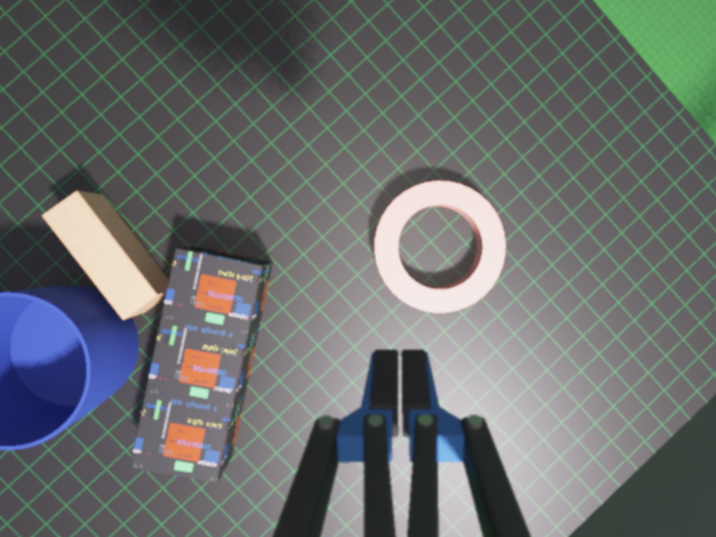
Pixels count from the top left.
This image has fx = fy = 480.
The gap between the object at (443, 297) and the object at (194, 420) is 93 mm.
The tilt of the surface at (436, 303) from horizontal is 0°.
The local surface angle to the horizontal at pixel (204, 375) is 0°.
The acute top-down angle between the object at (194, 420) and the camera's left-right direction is 78°.
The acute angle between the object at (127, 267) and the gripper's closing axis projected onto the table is 54°.
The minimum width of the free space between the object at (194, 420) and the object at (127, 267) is 9 mm.
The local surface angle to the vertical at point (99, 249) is 90°.
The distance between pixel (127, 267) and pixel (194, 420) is 135 mm.
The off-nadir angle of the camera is 4°.
